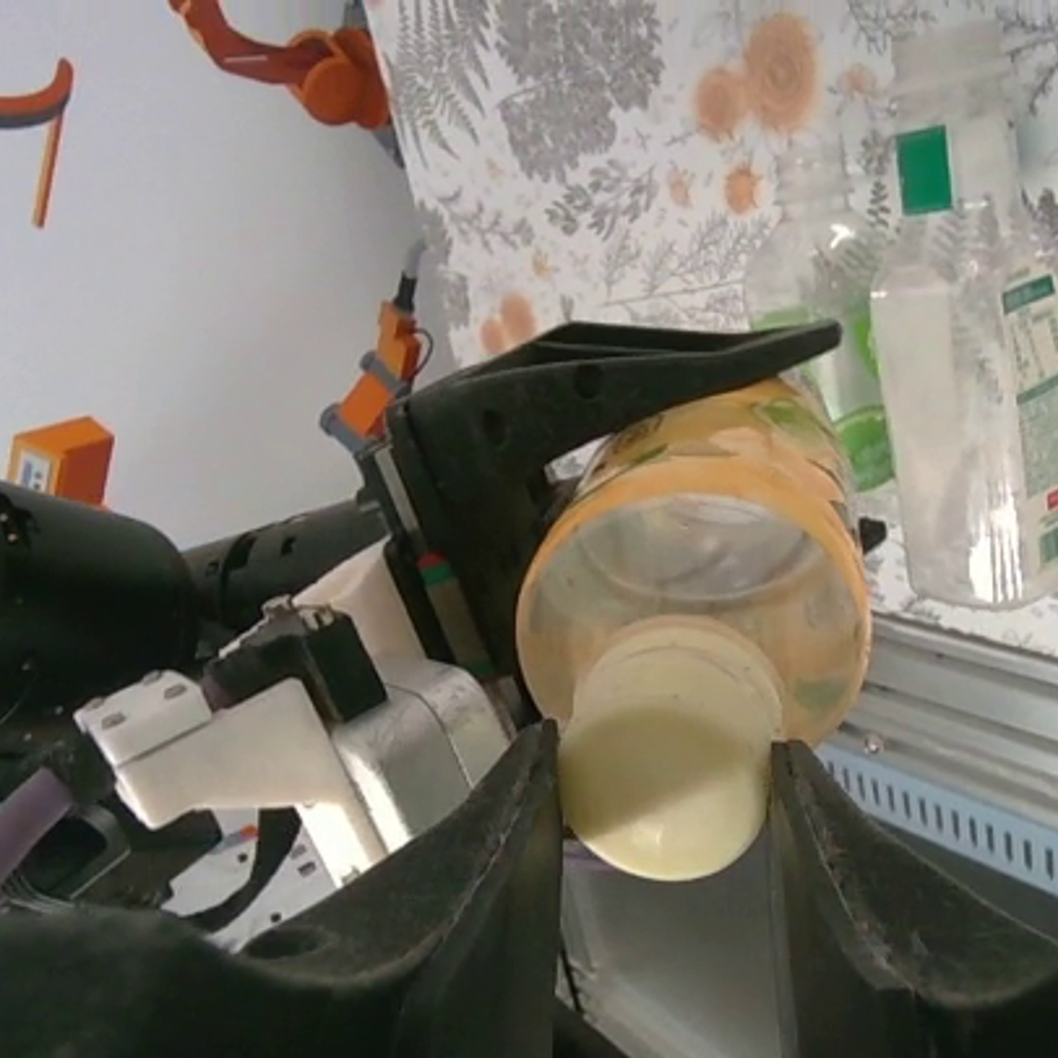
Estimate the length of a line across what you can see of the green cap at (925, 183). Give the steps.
Actual size ≈ 2.7 cm
Endpoints: (920, 130), (928, 213)
Apparent size = √((928 − 920)² + (213 − 130)²) = 83 px
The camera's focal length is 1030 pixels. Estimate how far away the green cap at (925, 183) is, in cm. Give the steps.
Depth = focal length × actual size ÷ apparent size = 1030 × 2.7 ÷ 83 = 33.5 cm
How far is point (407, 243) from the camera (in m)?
0.798
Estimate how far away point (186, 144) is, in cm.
68.4
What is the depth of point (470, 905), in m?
0.085
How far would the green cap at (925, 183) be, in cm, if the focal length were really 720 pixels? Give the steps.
Depth = focal length × actual size ÷ apparent size = 720 × 2.7 ÷ 83 = 23.4 cm
